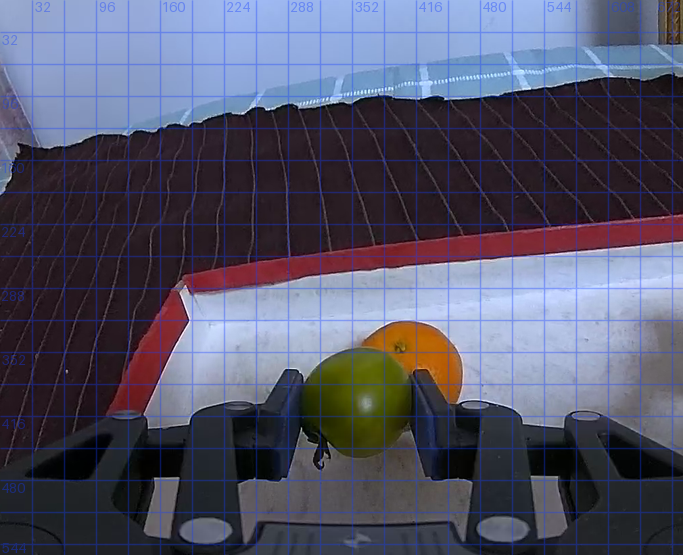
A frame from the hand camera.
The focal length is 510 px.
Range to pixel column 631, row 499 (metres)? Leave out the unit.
0.062

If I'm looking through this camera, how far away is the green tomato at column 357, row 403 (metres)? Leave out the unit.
0.129

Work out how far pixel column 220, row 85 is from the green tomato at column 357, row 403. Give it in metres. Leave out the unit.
0.803

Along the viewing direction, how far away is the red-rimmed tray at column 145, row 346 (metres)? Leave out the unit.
0.211

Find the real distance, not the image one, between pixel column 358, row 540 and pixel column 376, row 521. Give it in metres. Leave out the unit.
0.118

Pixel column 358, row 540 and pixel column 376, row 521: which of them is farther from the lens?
pixel column 376, row 521

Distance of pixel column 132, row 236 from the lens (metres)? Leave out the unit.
0.351

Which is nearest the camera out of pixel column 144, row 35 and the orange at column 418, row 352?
orange at column 418, row 352

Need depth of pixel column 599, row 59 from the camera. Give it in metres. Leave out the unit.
0.431

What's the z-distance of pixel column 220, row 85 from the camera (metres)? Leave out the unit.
0.814

